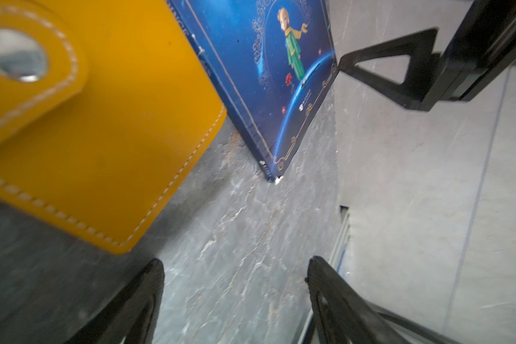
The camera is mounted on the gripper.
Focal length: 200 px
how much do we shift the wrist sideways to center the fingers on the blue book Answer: 1.7 centimeters to the right
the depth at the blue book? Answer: roughly 13.1 centimeters
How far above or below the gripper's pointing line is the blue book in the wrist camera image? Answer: 9.7 centimeters up
